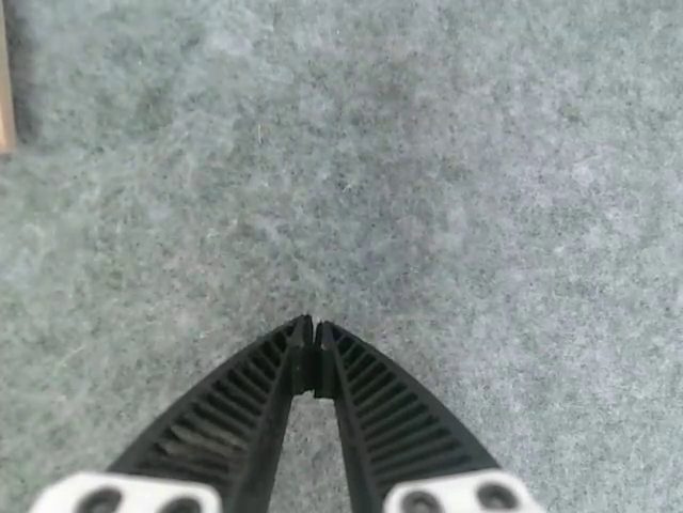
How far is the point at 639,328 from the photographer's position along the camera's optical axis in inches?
6.93

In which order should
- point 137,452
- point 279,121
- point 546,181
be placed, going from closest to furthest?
point 137,452 < point 279,121 < point 546,181

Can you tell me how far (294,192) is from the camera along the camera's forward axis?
142mm

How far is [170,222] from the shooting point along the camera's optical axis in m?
0.131

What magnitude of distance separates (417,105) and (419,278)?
56 mm

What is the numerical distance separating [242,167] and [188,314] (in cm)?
4.4

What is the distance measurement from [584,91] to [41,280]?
185 mm

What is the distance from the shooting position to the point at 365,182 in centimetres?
14.9

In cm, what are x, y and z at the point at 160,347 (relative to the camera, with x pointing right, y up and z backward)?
(-4.6, -2.6, -12.8)

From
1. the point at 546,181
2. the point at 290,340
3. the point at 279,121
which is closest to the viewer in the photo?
the point at 290,340

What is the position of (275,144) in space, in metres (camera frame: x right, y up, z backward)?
(-0.018, 0.031, -0.142)

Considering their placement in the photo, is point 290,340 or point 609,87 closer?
point 290,340

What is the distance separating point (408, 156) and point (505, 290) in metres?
0.055

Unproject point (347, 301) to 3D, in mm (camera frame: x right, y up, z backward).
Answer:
(3, -15, -145)

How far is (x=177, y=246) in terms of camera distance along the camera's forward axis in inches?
5.18

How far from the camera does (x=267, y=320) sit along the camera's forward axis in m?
0.137

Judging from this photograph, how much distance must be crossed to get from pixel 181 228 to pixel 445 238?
0.265 feet

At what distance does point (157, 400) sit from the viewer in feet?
0.416

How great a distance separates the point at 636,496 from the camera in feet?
0.560

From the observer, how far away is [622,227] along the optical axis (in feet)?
0.581

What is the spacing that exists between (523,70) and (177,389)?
0.152 m

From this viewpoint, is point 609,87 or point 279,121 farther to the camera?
point 609,87
